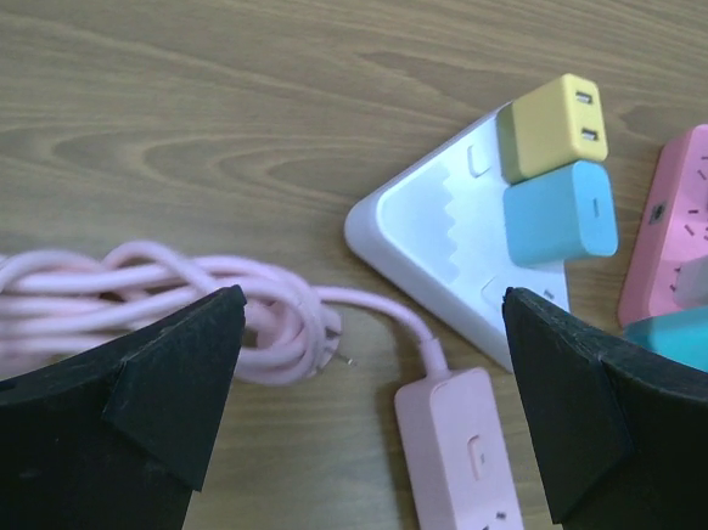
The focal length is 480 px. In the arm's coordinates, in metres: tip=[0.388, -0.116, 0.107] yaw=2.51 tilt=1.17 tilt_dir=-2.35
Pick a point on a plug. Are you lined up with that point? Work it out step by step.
Plug: pixel (464, 490)
Where the gripper would land if lowered vertically: (327, 318)
Error right in the image ≈ 0.060 m
Error up in the image ≈ -0.073 m
Image right, in the arm's axes = (cos(yaw), sin(yaw)) = (cos(2.51), sin(2.51)) = (-0.807, 0.590)
Image up, in the arm's axes = (-sin(yaw), cos(yaw)) = (-0.590, -0.807)
Move = error right · image right + error up · image up = 0.060 · (-0.807, 0.590) + (-0.073) · (-0.590, -0.807) = (-0.005, 0.094) m
New position = tip + move = (0.388, -0.116) + (-0.005, 0.094) = (0.383, -0.022) m
Length of the move = √((-0.005)² + 0.094²) = 0.094 m
Lined up (within 0.02 m)? 0.094 ≥ 0.02, so no
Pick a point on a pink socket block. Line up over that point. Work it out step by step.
Pink socket block: pixel (679, 231)
Where the gripper would land if lowered vertically: (327, 318)
Error right in the image ≈ 0.212 m
Error up in the image ≈ 0.059 m
Image right, in the arm's axes = (cos(yaw), sin(yaw)) = (cos(2.51), sin(2.51)) = (-0.807, 0.590)
Image up, in the arm's axes = (-sin(yaw), cos(yaw)) = (-0.590, -0.807)
Move = error right · image right + error up · image up = 0.212 · (-0.807, 0.590) + 0.059 · (-0.590, -0.807) = (-0.206, 0.077) m
New position = tip + move = (0.388, -0.116) + (-0.206, 0.077) = (0.182, -0.039) m
Length of the move = √((-0.206)² + 0.077²) = 0.220 m
Lined up to begin with (within 0.02 m)? 0.220 ≥ 0.02, so no
